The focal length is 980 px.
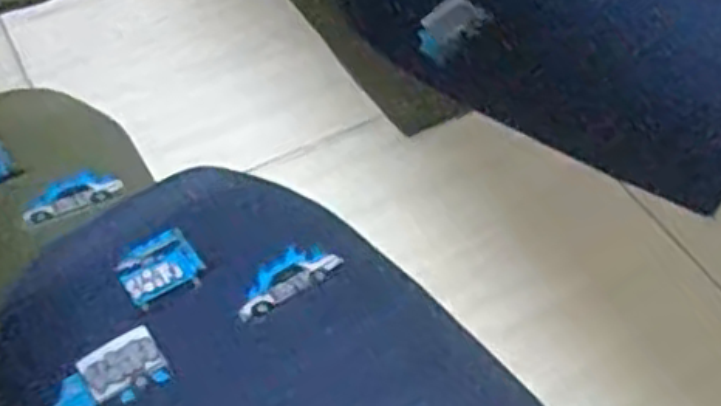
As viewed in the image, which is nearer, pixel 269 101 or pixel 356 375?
pixel 356 375

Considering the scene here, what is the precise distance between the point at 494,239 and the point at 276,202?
0.593ft

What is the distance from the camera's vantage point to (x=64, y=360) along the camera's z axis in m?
0.739

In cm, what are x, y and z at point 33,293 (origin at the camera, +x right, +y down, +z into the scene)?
(-25.7, 7.1, 77.0)

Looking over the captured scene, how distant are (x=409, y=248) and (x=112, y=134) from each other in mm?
290

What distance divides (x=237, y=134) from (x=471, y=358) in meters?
0.311

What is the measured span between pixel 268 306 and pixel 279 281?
2.2cm

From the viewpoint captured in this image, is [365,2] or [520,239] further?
[365,2]

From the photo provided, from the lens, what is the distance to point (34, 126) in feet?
2.872

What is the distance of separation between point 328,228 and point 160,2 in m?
0.351

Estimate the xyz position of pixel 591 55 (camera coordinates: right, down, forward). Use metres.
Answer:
(0.215, -0.138, 0.905)

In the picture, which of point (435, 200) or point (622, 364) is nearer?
point (622, 364)

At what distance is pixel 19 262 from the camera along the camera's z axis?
0.807 m

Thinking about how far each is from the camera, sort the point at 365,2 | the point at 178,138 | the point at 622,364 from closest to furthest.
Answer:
1. the point at 622,364
2. the point at 178,138
3. the point at 365,2

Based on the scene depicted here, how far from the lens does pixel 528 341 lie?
0.725 meters

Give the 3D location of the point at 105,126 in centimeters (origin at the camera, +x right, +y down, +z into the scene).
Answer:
(-22.7, -6.8, 86.5)

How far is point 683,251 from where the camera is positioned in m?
0.767

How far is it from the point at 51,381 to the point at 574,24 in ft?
1.863

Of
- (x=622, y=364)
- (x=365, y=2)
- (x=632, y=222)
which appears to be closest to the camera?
(x=622, y=364)

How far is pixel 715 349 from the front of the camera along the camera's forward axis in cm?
71.2

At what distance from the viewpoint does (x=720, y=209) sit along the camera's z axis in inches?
31.26

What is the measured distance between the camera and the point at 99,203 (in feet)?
2.755

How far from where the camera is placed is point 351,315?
29.39 inches
